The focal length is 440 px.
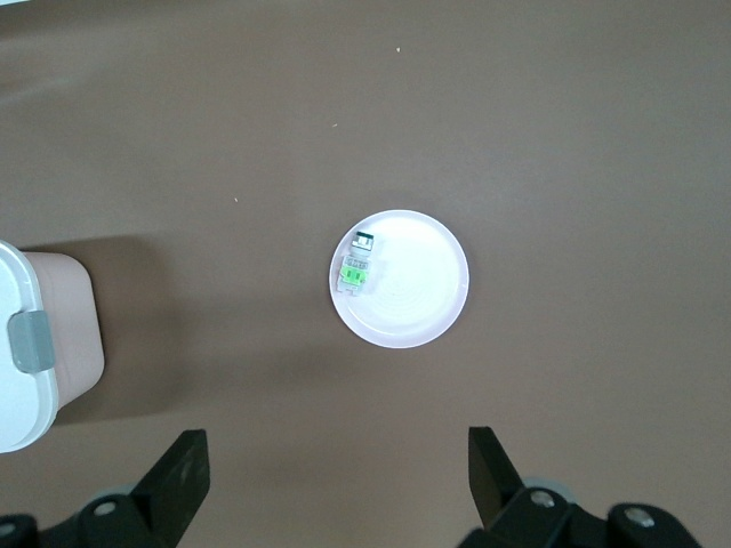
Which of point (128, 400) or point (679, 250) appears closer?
point (679, 250)

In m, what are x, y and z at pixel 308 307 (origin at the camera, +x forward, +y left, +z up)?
(0.612, 0.082, -0.044)

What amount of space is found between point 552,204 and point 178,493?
577 mm

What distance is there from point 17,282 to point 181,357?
221mm

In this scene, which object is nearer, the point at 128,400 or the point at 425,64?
the point at 425,64

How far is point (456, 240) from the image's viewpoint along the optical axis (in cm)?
58.5

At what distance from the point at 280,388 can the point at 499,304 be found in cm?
32.7

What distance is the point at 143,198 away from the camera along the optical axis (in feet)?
1.99

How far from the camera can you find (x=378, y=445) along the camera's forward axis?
0.62 m

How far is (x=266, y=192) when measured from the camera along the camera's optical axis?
60.2 cm

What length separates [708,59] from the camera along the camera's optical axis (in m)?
0.57

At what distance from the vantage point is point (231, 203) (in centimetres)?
60.4

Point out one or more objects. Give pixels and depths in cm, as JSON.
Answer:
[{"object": "green switch", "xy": [359, 264], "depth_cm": 57.6}]

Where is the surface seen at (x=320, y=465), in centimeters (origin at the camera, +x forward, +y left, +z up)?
(62.9, 6.8, -27.1)

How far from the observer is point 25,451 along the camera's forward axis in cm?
64.0

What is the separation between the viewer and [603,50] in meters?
0.57

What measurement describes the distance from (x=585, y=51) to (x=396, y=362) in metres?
0.48
